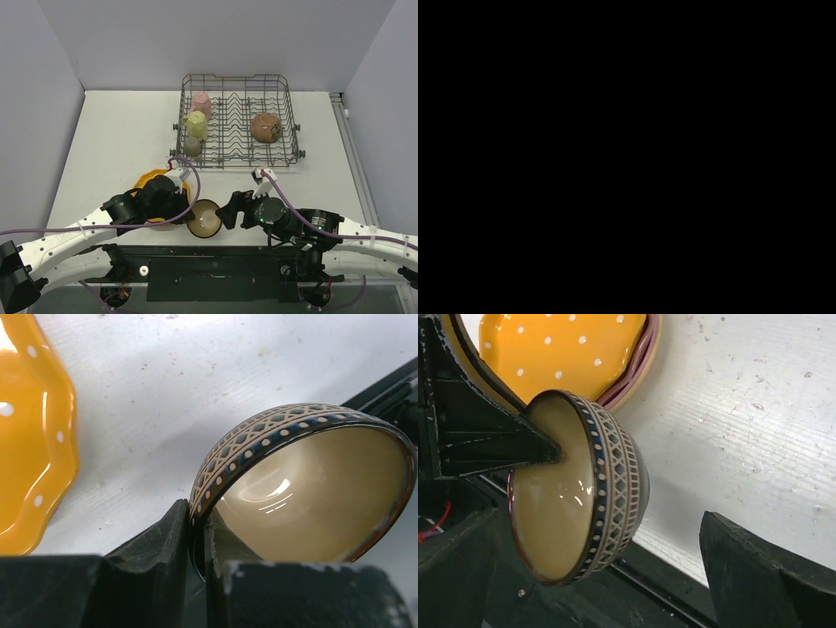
<question>I'd like the distance from the camera to the pink plate located at 644,359.
Options: 200 mm | 343 mm</question>
<answer>343 mm</answer>
<question>Could you estimate how far pixel 593,330 is from the camera?
Options: 179 mm | 355 mm</question>
<answer>355 mm</answer>
<question>Estimate how far from the lens pixel 621,591 is.
Options: 536 mm | 355 mm</question>
<answer>355 mm</answer>
<question>does the camera sit more than 400 mm from pixel 785,466
Options: Yes | No</question>
<answer>No</answer>
<question>How much more distant from the viewpoint is pixel 721,327 than pixel 448,426?
Options: 136 mm | 268 mm</question>
<answer>136 mm</answer>
